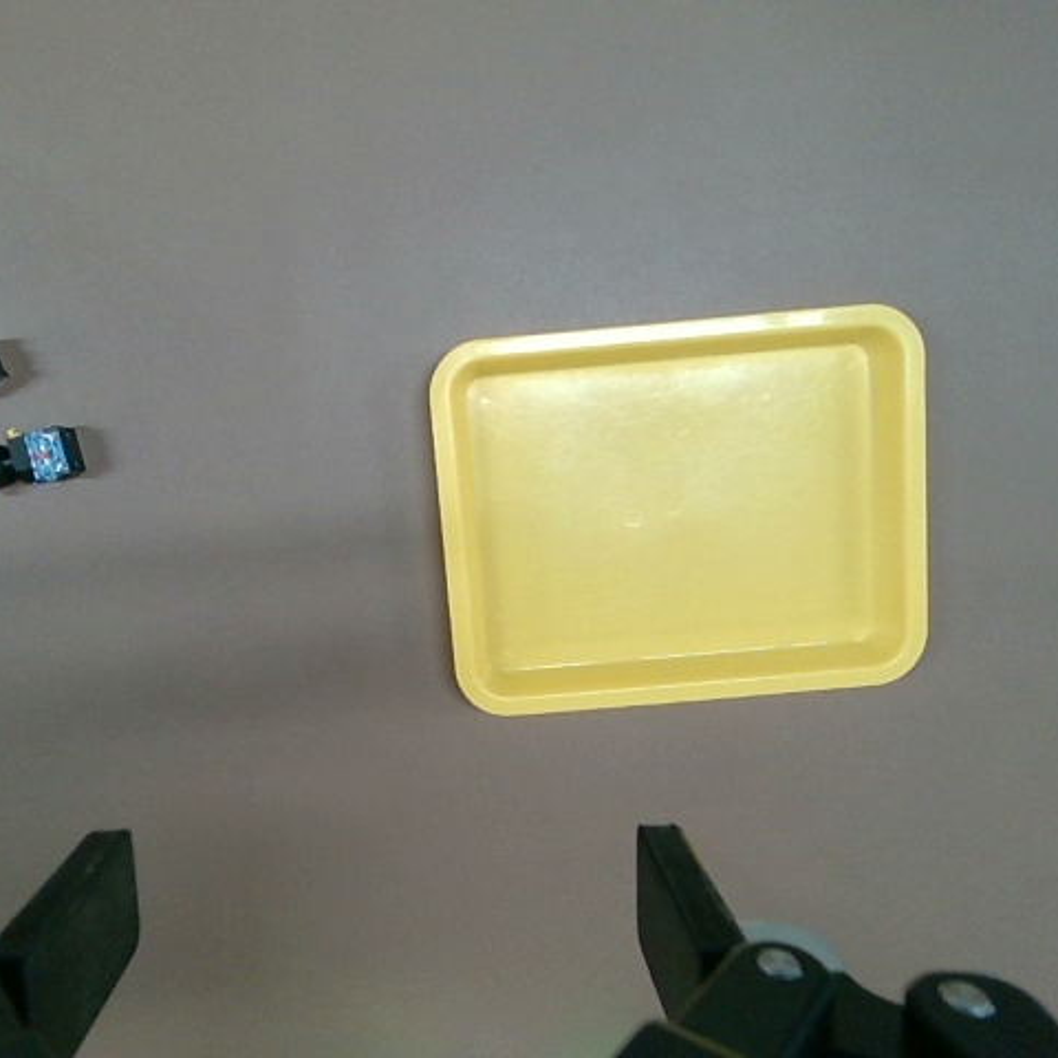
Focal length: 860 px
The distance from the camera to the yellow tray at [682, 505] comes out to 614 millimetres.
The breadth of the yellow tray at [682, 505] is about 334 millimetres.
